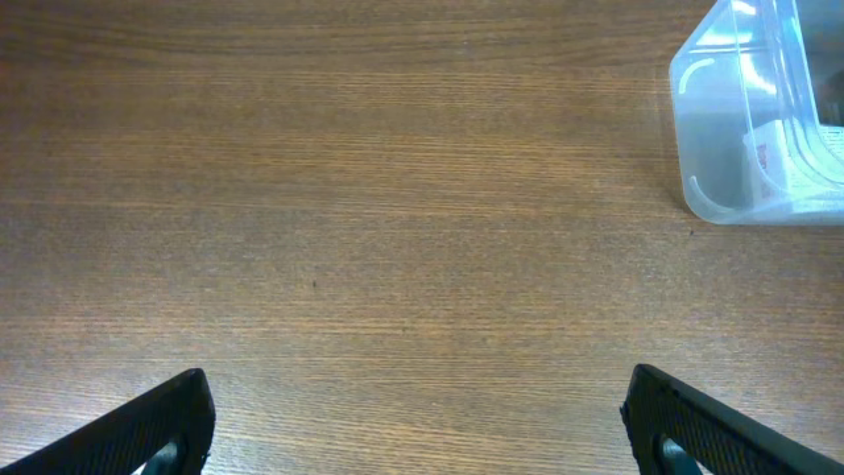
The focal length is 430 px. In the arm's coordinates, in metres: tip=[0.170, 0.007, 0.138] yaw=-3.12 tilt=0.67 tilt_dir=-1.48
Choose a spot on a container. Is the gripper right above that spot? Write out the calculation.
Container: pixel (757, 65)
Going straight down, the gripper lands at: (436, 354)
Gap right in the image ~ 0.137 m
Gap up in the image ~ 0.122 m
Image right, in the arm's axes = (cos(yaw), sin(yaw)) = (cos(-3.12), sin(-3.12)) = (-1.000, -0.022)
Image up, in the arm's axes = (-sin(yaw), cos(yaw)) = (0.022, -1.000)
Move = gap right * image right + gap up * image up = 0.137 * (-1.000, -0.022) + 0.122 * (0.022, -1.000) = (-0.134, -0.125) m
New position = tip + move = (0.170, 0.007) + (-0.134, -0.125) = (0.036, -0.118) m
Distance to move = sqrt((-0.134)**2 + (-0.125)**2) = 0.183 m
Lined up (within 0.02 m)? 0.183 >= 0.02, so no
